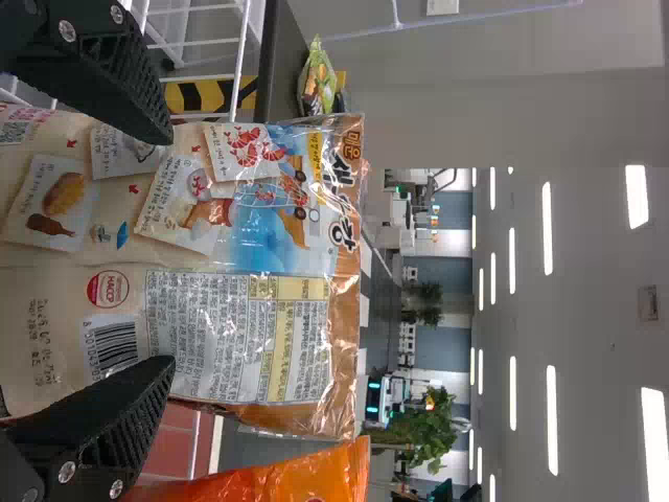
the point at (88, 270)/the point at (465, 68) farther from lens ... the point at (465, 68)
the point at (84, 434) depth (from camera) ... 10.5 cm
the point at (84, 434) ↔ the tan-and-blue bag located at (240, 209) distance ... 10.7 cm
